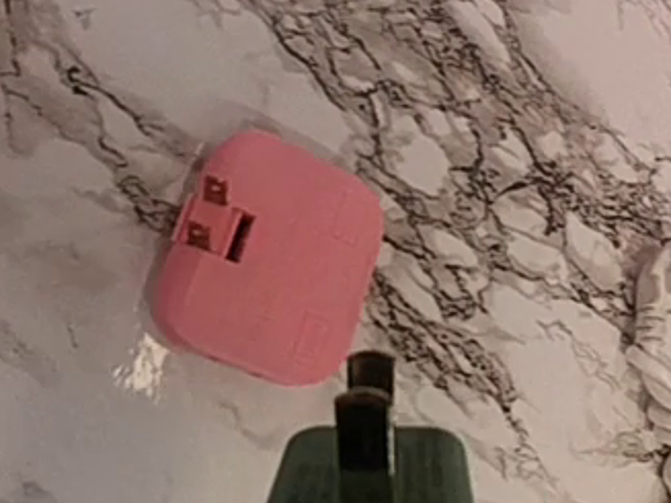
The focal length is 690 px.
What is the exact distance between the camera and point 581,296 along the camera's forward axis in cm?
26.8

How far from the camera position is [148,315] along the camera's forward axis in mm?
189

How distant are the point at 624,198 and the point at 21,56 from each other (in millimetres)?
248

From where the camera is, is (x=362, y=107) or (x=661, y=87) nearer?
(x=362, y=107)

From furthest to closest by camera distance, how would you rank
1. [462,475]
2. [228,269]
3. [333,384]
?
[333,384], [228,269], [462,475]

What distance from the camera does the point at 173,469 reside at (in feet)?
0.606

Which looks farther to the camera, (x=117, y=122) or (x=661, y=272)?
(x=661, y=272)

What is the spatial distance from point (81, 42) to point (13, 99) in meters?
0.027

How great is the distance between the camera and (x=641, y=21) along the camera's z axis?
0.322 meters

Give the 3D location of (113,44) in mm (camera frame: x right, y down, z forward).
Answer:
(-67, -62, 195)

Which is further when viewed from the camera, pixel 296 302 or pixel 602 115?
pixel 602 115

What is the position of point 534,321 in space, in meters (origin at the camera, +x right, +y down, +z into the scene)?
(0.075, 0.026, 0.254)

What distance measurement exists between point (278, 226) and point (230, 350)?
1.45 inches

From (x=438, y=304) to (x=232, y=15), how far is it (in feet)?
0.388

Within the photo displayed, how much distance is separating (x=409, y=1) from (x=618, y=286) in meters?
0.147

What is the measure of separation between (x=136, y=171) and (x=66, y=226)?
0.085 feet

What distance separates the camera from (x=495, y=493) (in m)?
0.234

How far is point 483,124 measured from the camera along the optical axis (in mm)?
257

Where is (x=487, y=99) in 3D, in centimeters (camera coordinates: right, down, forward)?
(5.9, -5.9, 26.0)

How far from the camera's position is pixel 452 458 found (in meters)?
0.092

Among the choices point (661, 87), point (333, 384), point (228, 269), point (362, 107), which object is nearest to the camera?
point (228, 269)

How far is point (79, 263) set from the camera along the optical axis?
0.182 metres

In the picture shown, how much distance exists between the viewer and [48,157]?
0.182m
